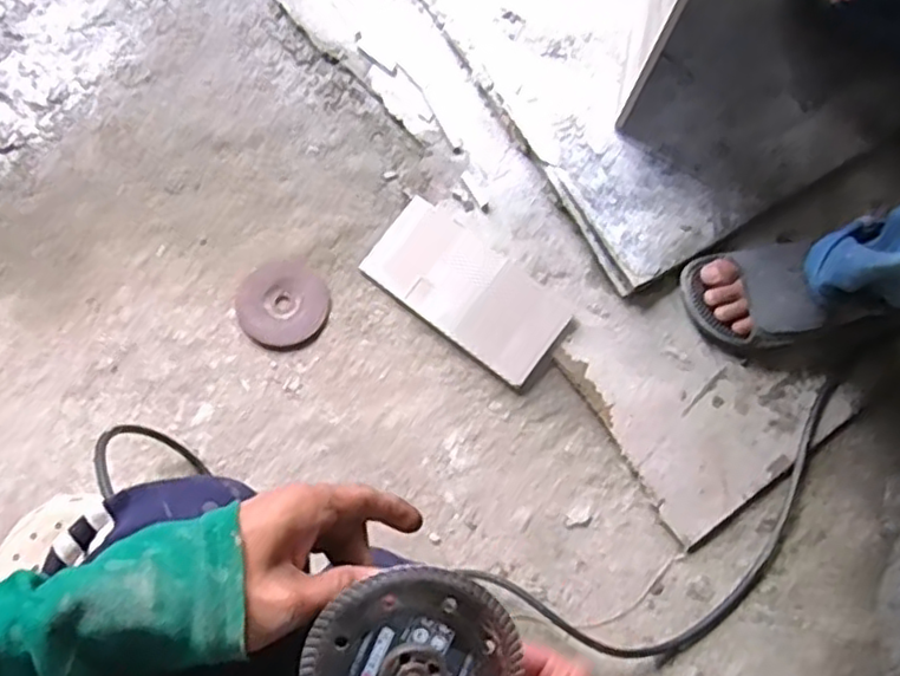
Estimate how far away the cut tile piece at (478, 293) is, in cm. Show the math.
Edges: (387, 230), (549, 353)
True size ~ 22.4 cm
Apparent size = sqrt((549 - 387)**2 + (353 - 230)**2) = 203 px
Focal length ~ 740 px
Distance from the camera = focal length * true size / apparent size = 740 * 22.4 / 203 = 81.7 cm
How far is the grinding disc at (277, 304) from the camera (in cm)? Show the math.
Edges: (234, 304), (331, 304)
True size ~ 10.7 cm
Apparent size = 331 - 234 = 97 px
Distance from the camera = focal length * true size / apparent size = 740 * 10.7 / 97 = 81.6 cm
